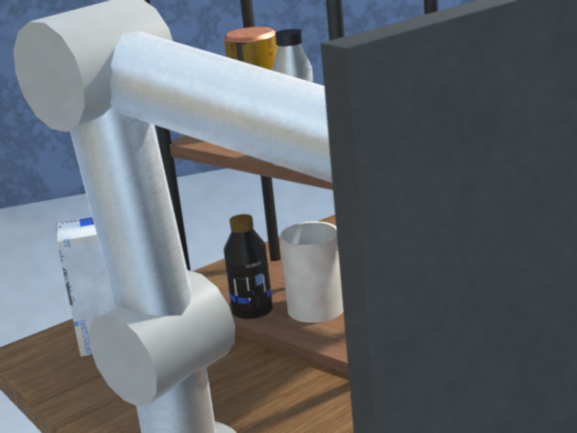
Report the depth value at the bottle at (x=247, y=270). Tell me briefly. 4.1 ft, roughly.
In this image, which is closer: the mug at (x=311, y=271) or point (x=278, y=264)? Tell me briefly. Should be the mug at (x=311, y=271).
Is distance camera to point (x=310, y=131) smaller than 1 ft? No
Which sits closer to the camera, point (x=55, y=317) or point (x=162, y=130), in this frame? Answer in a sentence. The closer one is point (x=162, y=130).
How far does the camera sit from point (x=122, y=76)? Answer in a sentence. It's about 2.6 ft away.
